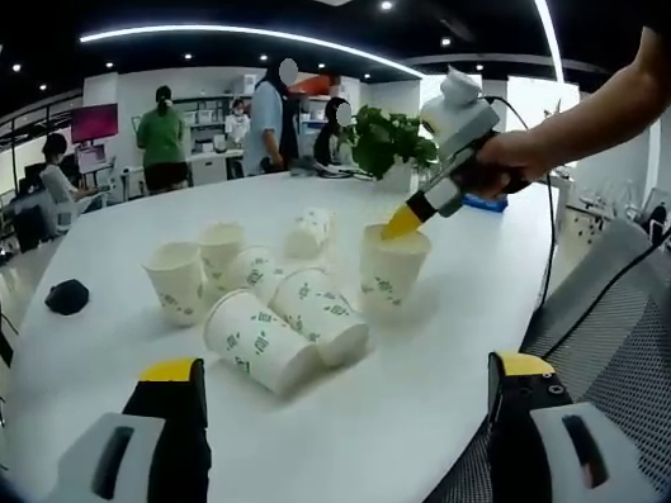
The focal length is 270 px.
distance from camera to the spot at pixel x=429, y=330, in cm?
Approx. 28.5 centimetres.

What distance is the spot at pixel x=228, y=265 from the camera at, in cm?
Approx. 31.0 centimetres.

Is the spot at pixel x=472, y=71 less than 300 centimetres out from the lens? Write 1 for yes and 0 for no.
0

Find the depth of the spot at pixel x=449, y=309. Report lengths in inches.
Approx. 12.5 inches.

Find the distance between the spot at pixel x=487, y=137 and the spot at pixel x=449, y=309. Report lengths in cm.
Approx. 21.4 centimetres.

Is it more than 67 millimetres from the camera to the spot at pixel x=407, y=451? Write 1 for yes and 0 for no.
1

